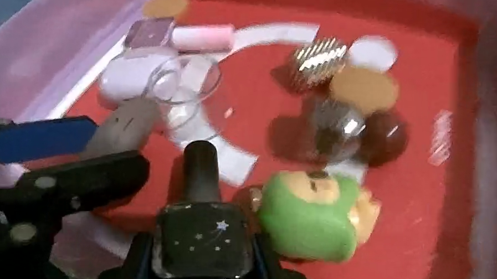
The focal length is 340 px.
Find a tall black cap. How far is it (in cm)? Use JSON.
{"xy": [201, 174], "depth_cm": 14.5}
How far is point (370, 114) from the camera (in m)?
0.148
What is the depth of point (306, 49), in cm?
18.2
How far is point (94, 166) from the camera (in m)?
0.121
